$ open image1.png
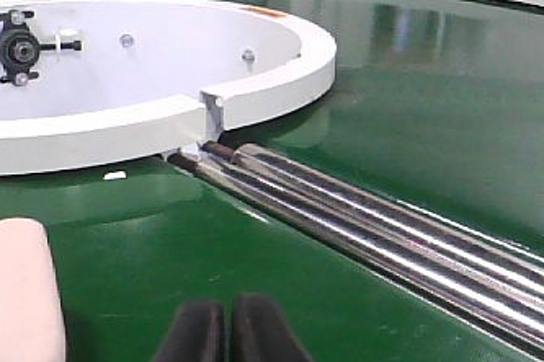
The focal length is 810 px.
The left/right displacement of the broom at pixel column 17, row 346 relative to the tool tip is 8.2 cm to the left.
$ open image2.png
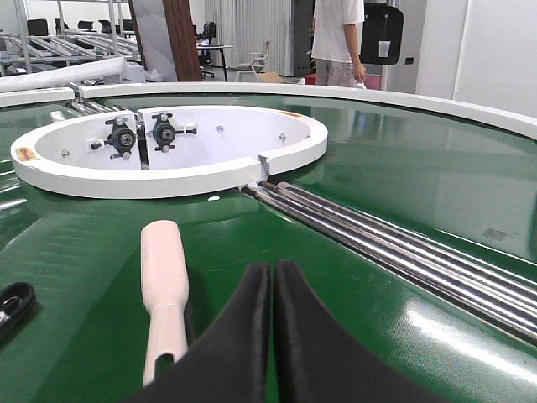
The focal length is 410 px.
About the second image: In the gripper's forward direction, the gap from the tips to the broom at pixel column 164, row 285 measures 18.0 cm.
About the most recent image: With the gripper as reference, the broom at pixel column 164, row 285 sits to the left.
